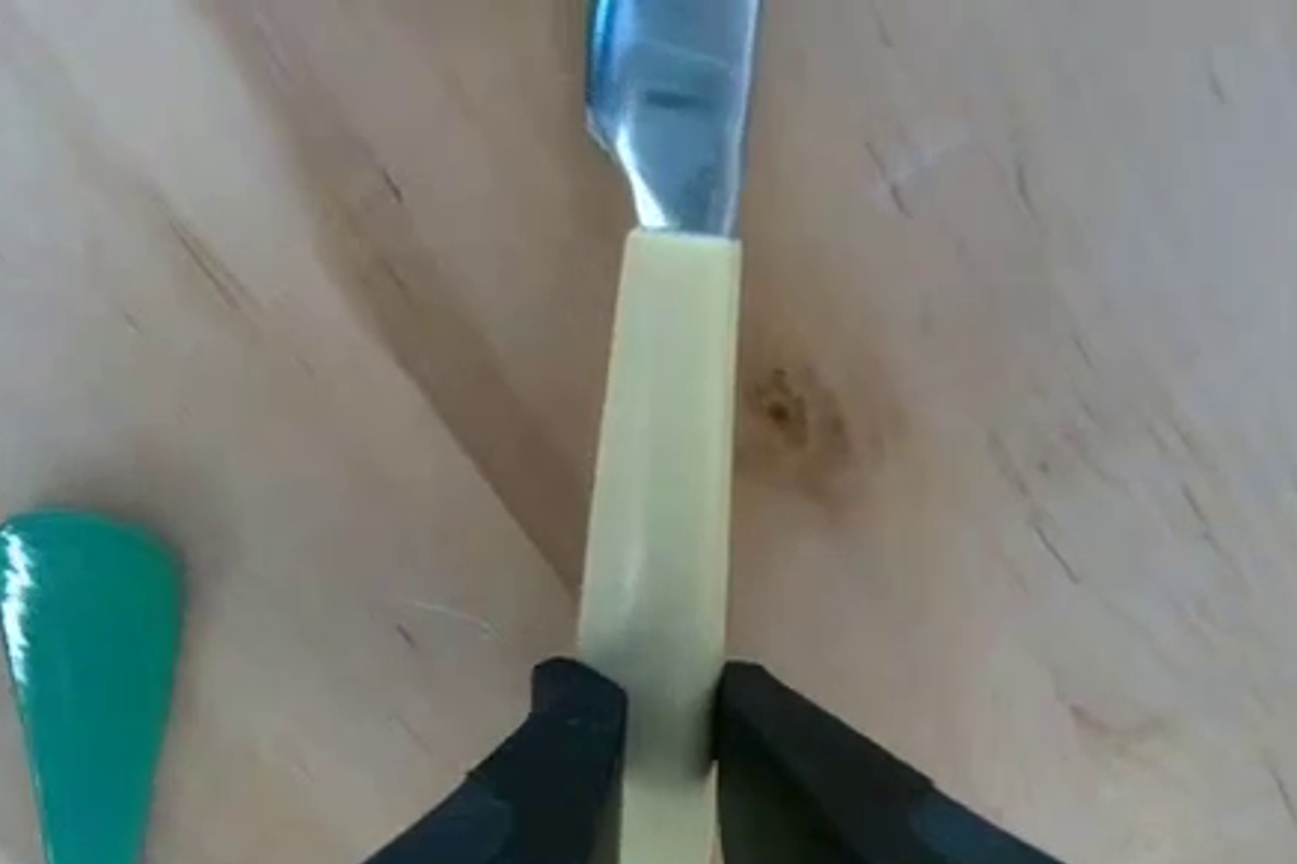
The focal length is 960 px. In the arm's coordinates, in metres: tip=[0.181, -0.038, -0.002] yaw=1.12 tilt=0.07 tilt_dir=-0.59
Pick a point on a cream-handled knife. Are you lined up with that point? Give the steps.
Cream-handled knife: pixel (654, 565)
Where the gripper would land: (672, 712)
Gap right in the picture ≈ -0.003 m
Gap up in the picture ≈ 0.017 m
Picture right, in the arm's axes = (cos(yaw), sin(yaw)) = (cos(1.12), sin(1.12)) = (0.436, 0.900)
Picture up, in the arm's axes = (-sin(yaw), cos(yaw)) = (-0.900, 0.436)
Move = gap right * picture right + gap up * picture up = -0.003 * (0.436, 0.900) + 0.017 * (-0.900, 0.436) = (-0.017, 0.005) m
Target = tip + move = (0.181, -0.038) + (-0.017, 0.005) = (0.164, -0.033) m
Length of the move = sqrt((-0.017)^2 + 0.005^2) = 0.018 m
Lined up (within 0.02 m)? 0.018 < 0.02, so yes
